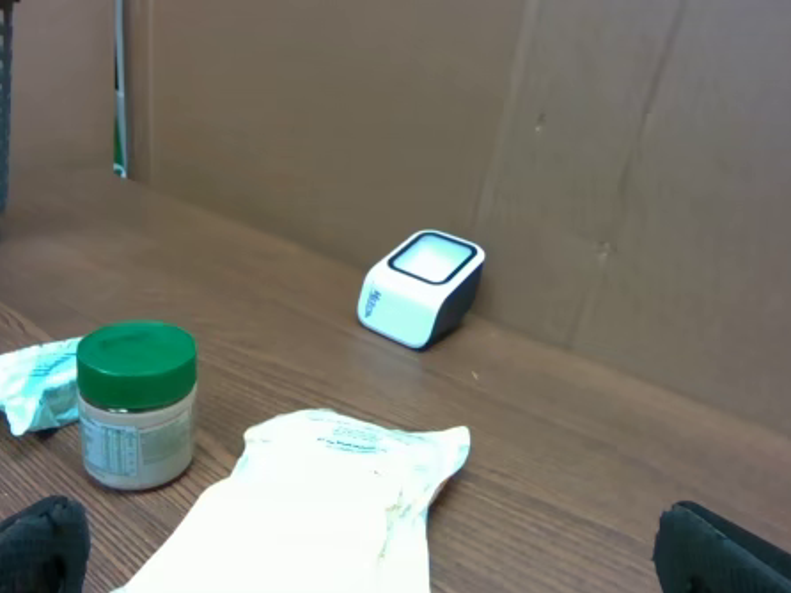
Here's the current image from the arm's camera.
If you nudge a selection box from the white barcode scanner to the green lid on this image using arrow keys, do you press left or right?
left
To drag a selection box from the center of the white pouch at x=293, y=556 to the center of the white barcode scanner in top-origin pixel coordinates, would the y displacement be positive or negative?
negative
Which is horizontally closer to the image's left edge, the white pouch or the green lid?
the green lid
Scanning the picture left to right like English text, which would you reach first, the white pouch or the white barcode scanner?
the white pouch
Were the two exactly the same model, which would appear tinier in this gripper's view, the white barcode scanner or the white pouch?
the white barcode scanner
